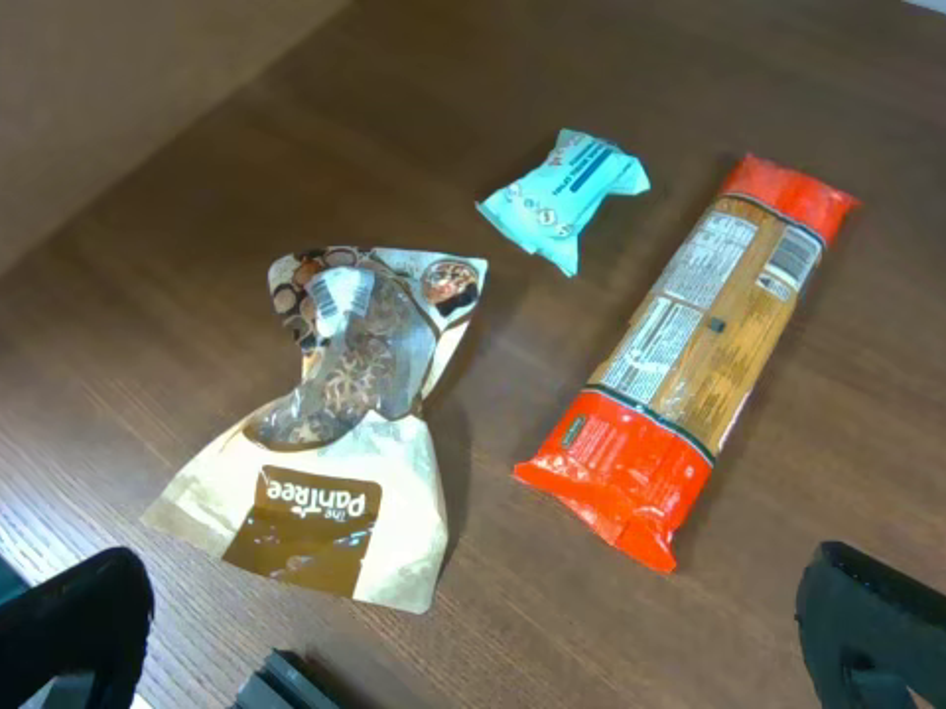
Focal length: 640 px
Q: Estimate the offset from the camera to the pouch in centimetres, expressed along x right, y down, z forward.
A: -8.3, 4.9, 35.8
Q: To reach the pasta, what x, y, z offset in centimetres should be added to the fingertip position? Axes are the camera's: x right, y down, z forward.
A: 12.3, -3.4, 28.5
Q: Using the camera's axis convention (x right, y down, z forward), give the vector in centimetres that goes from the gripper's fingertips to the teal packet.
A: 4.9, -14.2, 33.5
